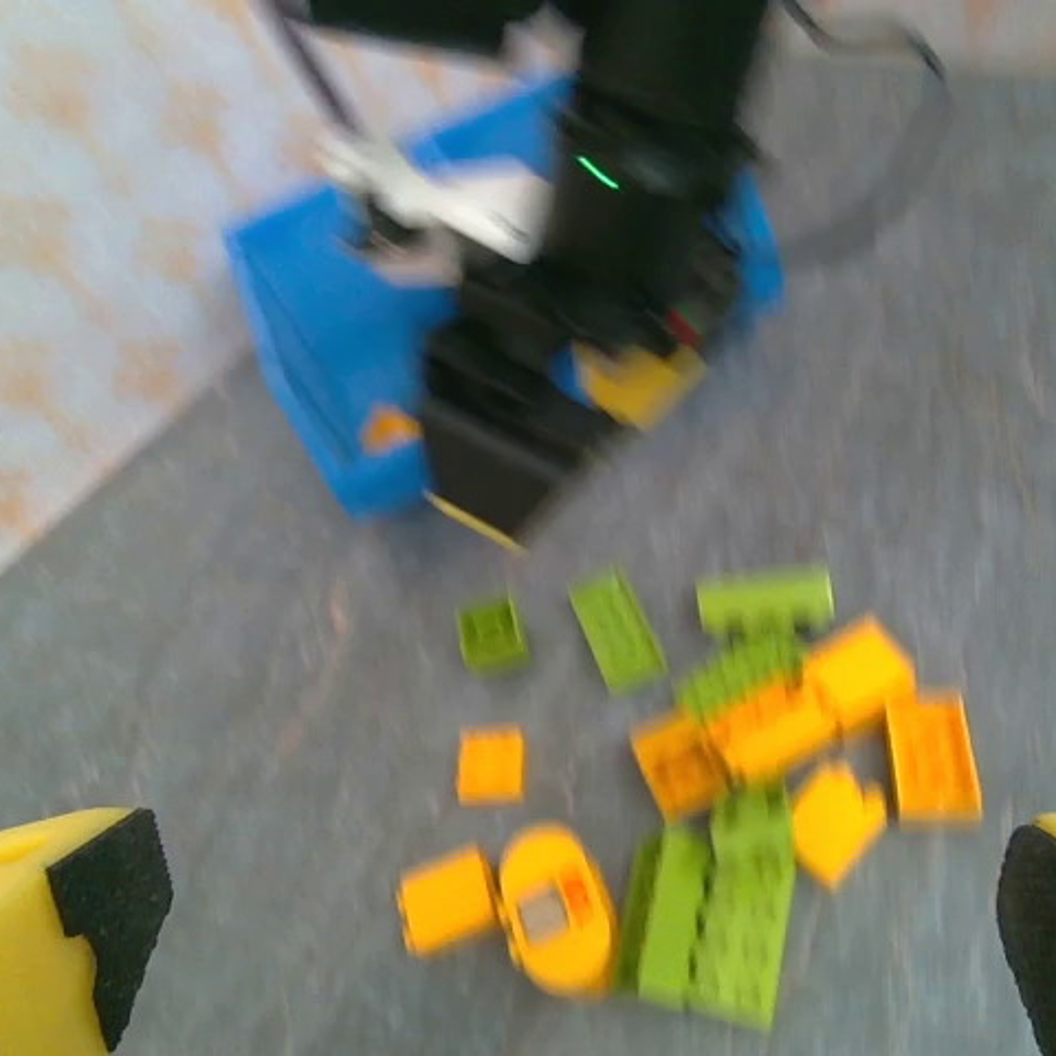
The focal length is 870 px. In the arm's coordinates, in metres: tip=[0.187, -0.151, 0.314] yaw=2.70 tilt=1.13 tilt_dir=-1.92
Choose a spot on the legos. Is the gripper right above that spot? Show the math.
Legos: pixel (727, 771)
Going straight down, the gripper lands: below the image
Offset right in the image ≈ 0.004 m
Offset up in the image ≈ 0.123 m
Image right, in the arm's axes = (cos(yaw), sin(yaw)) = (cos(2.70), sin(2.70)) = (-0.904, 0.427)
Image up, in the arm's axes = (-sin(yaw), cos(yaw)) = (-0.427, -0.904)
Move = offset right × image right + offset up × image up = 0.004 × (-0.904, 0.427) + 0.123 × (-0.427, -0.904) = (-0.056, -0.109) m
Goal = tip + move = (0.187, -0.151) + (-0.056, -0.109) = (0.131, -0.260) m
Length of the move = √((-0.056)² + (-0.109)²) = 0.123 m
Lined up (within 0.02 m)? 0.123 ≥ 0.02, so no
